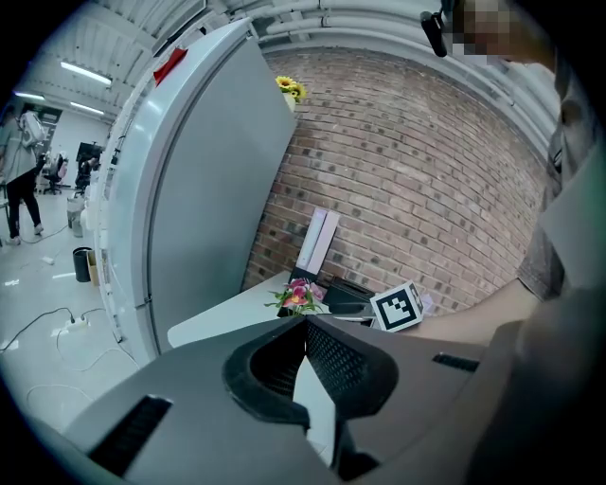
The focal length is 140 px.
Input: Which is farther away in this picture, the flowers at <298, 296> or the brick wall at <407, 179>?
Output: the brick wall
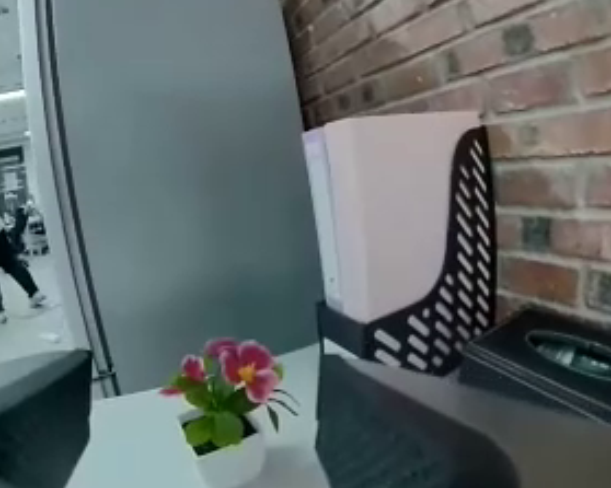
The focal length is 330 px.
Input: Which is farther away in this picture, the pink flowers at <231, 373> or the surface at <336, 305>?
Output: the surface at <336, 305>
